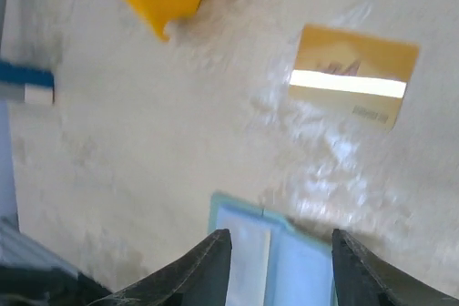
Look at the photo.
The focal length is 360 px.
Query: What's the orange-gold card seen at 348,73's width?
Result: 2.0 inches.
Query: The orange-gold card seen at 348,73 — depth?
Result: 9.6 inches.
